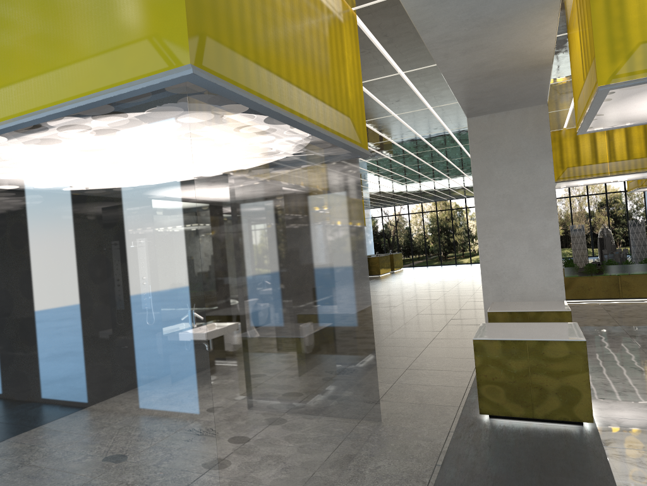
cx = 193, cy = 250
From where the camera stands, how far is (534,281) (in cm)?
1223

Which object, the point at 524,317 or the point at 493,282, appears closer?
the point at 524,317

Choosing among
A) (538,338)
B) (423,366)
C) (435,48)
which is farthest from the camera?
(423,366)

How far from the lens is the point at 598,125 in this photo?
335 inches

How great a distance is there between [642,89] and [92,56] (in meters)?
6.51

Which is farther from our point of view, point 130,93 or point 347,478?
point 347,478

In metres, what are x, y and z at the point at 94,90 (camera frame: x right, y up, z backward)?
(-0.77, 1.26, -4.24)

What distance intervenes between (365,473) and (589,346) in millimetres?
8596

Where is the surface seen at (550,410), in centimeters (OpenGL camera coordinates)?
(468, -208, -707)

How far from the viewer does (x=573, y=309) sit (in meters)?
17.0

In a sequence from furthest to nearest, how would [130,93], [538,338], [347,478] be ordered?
[538,338]
[347,478]
[130,93]

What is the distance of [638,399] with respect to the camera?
25.9 ft

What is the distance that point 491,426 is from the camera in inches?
287

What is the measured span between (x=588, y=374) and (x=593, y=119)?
380 cm

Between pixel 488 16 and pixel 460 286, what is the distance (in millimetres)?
23606

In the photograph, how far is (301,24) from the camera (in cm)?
581

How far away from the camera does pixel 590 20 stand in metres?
6.32

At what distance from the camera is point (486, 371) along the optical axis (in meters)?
7.44

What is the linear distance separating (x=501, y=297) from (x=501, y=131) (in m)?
3.86

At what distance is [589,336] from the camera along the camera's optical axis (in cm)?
1266

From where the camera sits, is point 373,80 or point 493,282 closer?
point 373,80

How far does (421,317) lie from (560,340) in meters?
11.3

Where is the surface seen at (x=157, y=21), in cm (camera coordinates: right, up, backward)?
(-25, 166, -390)
